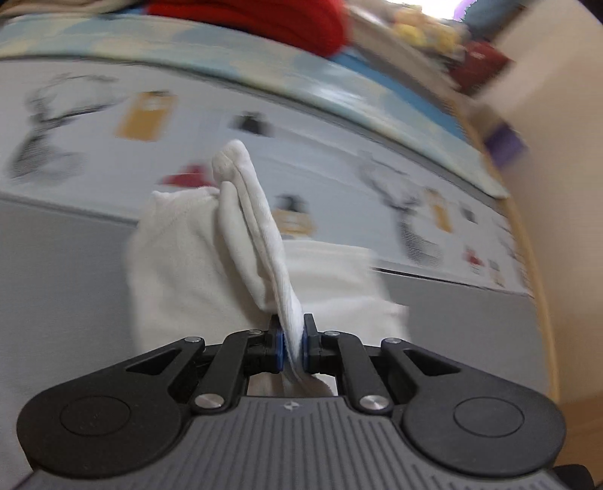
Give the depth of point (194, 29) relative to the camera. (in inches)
Roughly 19.4 in
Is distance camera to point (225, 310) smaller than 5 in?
No
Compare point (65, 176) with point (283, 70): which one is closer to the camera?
Point (65, 176)
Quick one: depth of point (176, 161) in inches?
Roughly 12.8 in
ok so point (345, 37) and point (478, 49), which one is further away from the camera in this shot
Point (478, 49)
